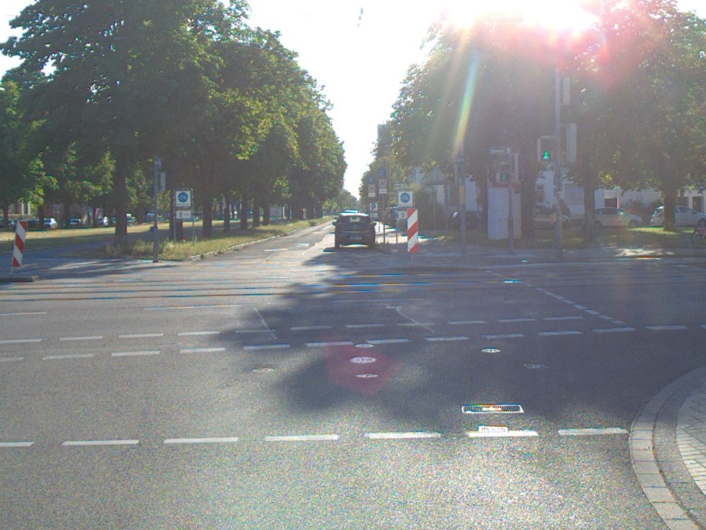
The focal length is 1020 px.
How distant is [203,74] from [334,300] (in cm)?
2402

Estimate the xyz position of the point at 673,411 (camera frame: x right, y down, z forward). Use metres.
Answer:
(2.47, 1.08, 7.74)

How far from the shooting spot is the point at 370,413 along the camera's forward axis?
7.99 meters

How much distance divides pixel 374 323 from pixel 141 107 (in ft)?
84.9

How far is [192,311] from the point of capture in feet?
50.6

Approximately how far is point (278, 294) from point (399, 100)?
40.5 m

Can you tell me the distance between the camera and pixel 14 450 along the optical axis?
22.6 ft

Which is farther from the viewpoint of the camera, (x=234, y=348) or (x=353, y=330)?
(x=353, y=330)

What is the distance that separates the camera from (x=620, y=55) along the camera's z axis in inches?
1334

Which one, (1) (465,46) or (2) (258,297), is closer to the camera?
(2) (258,297)

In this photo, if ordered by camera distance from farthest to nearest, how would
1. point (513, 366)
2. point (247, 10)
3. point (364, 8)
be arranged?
point (247, 10) > point (364, 8) > point (513, 366)

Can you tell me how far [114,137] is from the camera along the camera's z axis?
3607 cm

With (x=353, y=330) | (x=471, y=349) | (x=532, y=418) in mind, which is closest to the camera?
(x=532, y=418)

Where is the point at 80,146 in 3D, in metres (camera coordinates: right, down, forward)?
(-9.49, -3.96, 35.85)

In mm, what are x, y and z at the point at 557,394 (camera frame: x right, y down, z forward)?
(1730, 1044, 8530)

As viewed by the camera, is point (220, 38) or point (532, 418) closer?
point (532, 418)

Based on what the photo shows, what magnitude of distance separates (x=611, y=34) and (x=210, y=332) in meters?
24.5

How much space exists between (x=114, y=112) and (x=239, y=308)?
21.8 m

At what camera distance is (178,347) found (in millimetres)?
11732

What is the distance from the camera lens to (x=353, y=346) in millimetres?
11446

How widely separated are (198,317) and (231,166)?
4554cm

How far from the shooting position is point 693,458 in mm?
6368

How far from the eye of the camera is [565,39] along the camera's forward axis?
33.9 metres
